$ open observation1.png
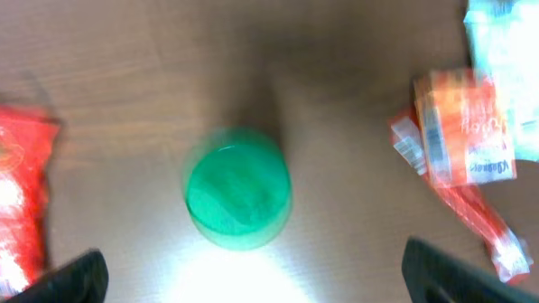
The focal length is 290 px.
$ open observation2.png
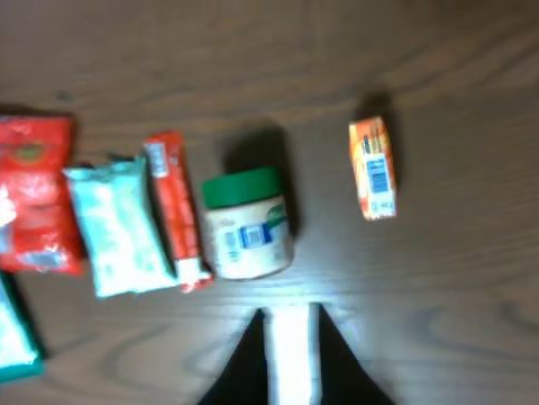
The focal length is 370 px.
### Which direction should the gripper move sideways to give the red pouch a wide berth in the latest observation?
right

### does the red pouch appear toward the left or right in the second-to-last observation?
left

